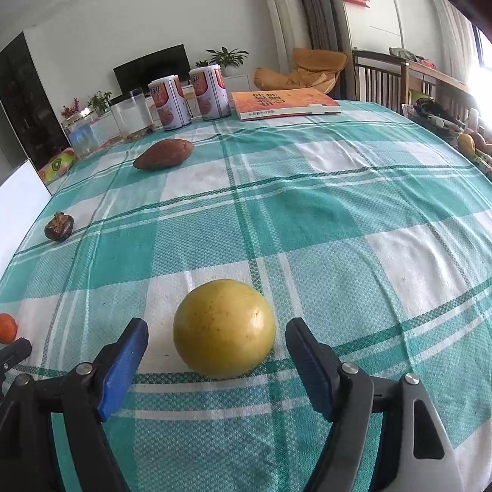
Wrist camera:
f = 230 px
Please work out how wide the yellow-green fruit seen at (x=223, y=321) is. 0.049m
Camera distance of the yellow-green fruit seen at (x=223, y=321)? 0.098m
